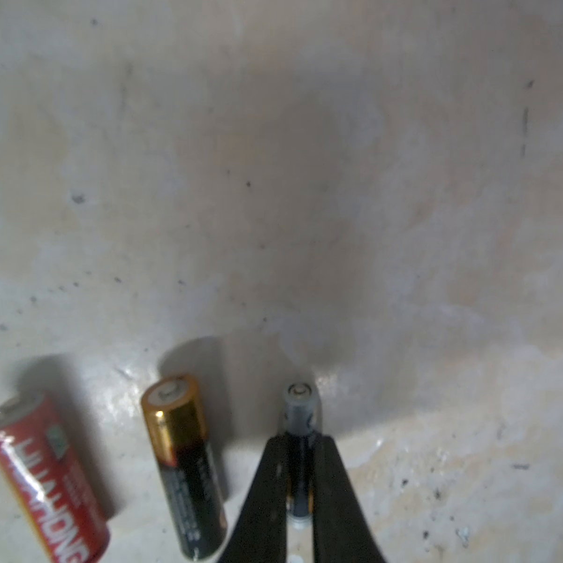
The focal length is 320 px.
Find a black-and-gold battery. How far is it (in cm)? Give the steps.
Location: (172, 403)
Opposite edges: (160, 473), (212, 462)
Size in the image = √((212 - 160)² + (473 - 462)²) = 53 px
Physical size ≈ 1.3 cm
Distance from the camera = focal length · physical size / size in the image = 320 · 1.3 / 53 = 7.8 cm
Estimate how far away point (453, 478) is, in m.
0.114
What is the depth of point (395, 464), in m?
0.108
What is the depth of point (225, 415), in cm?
9.3
